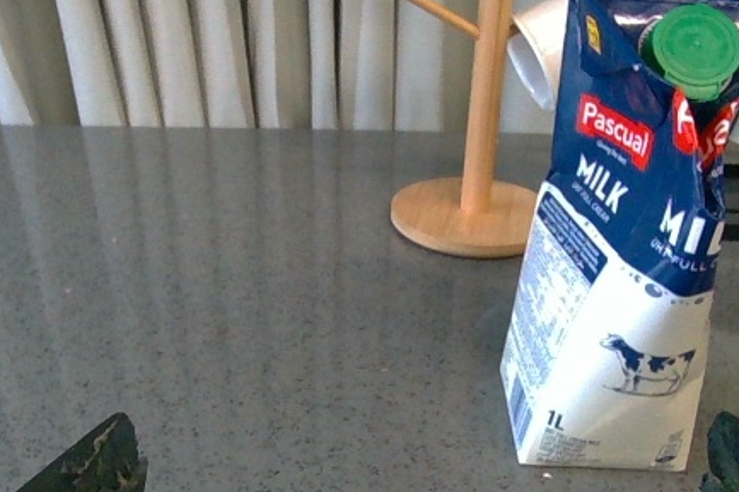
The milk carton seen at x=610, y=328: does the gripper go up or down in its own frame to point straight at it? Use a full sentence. In the gripper's own frame, pointing straight at the milk carton seen at x=610, y=328 requires the gripper to move down.
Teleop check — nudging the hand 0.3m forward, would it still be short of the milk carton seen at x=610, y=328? no
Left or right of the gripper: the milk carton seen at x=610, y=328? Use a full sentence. The side of the gripper that the milk carton seen at x=610, y=328 is on is the right.
